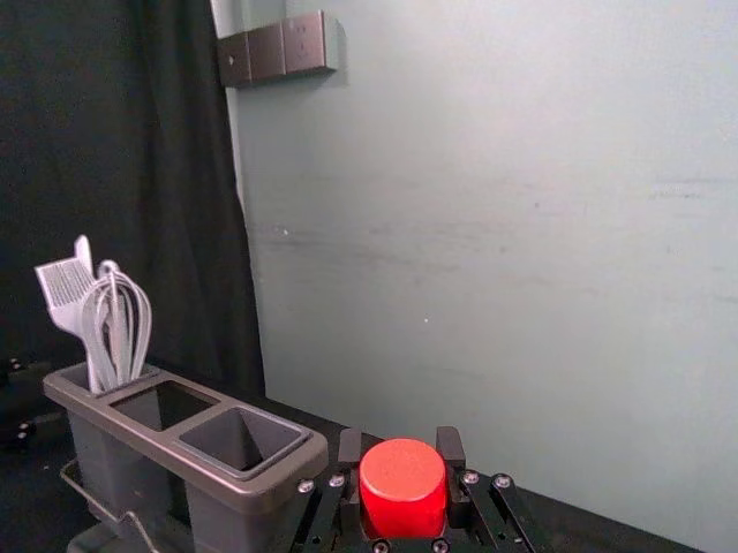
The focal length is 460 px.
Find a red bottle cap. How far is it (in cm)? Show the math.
Pixel: (404, 489)
Edge pixels: (359, 488), (447, 488)
Size in pixels = 447 - 359 = 88 px
True size ~ 2.5 cm
Distance = focal length * true size / size in pixels = 460 * 2.5 / 88 = 13.1 cm
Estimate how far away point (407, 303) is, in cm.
81.5
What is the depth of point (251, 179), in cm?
94.8
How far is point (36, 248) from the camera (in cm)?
73.2
